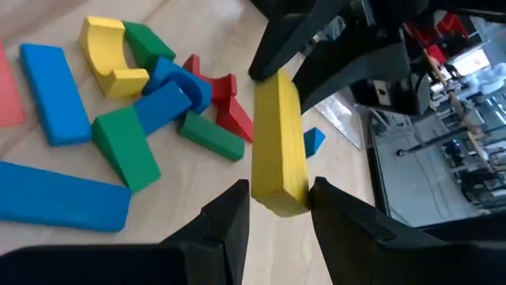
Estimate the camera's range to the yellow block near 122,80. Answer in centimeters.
20 cm

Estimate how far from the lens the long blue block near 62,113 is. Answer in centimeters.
18 cm

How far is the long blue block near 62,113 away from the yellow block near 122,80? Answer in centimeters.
5 cm

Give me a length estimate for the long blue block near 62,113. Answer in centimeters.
8 cm

